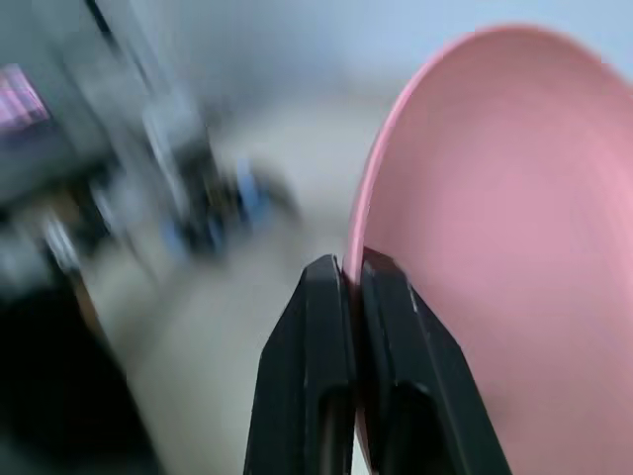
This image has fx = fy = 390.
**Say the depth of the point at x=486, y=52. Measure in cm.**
Approximately 12.1cm

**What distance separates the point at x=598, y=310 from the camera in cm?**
Approximately 15.2cm

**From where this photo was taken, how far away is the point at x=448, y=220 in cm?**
Approximately 12.4cm

